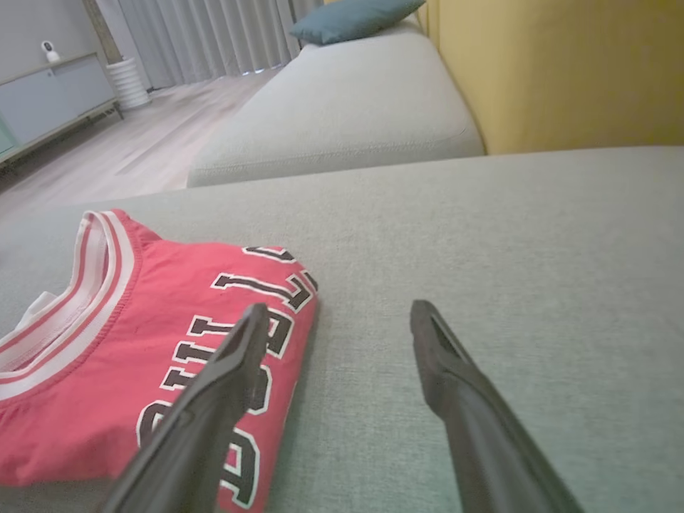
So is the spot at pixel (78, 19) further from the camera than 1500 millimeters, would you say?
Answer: Yes.
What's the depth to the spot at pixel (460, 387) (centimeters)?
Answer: 7.5
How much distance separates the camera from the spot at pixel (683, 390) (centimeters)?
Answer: 16.7
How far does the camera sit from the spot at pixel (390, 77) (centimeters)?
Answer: 83.6
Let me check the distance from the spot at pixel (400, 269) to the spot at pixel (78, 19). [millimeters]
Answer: 3891
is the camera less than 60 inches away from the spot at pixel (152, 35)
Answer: No.
